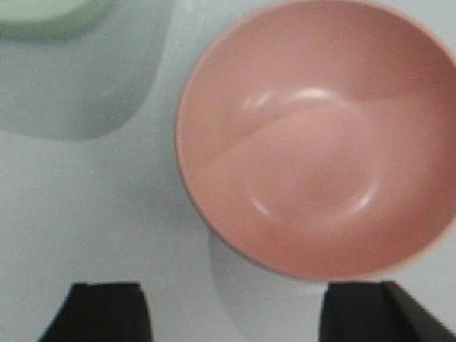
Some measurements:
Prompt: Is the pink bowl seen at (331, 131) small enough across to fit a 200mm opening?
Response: Yes.

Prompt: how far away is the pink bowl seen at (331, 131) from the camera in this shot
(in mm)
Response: 321mm.

